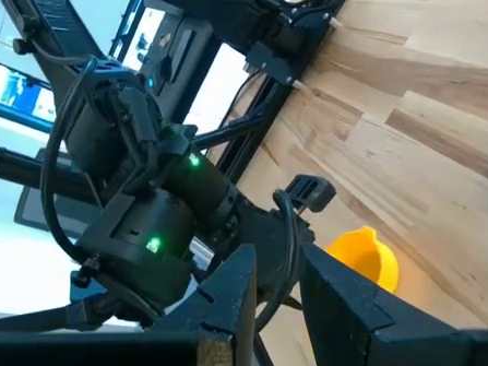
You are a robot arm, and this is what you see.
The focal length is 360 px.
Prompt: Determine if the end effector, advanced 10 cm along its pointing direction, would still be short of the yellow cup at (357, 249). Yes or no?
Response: Yes.

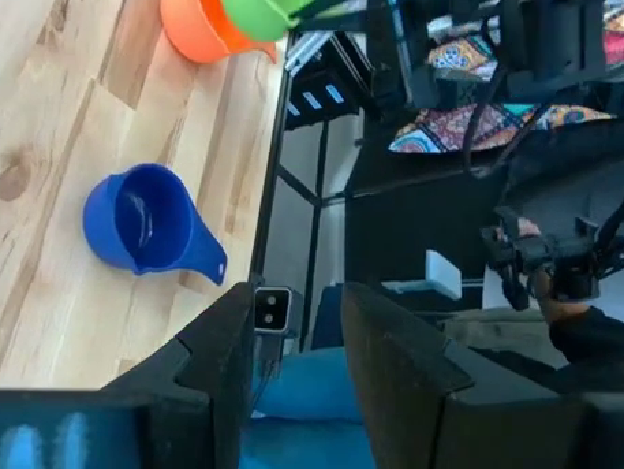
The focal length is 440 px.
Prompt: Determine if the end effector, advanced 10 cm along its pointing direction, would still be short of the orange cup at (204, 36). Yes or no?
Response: Yes.

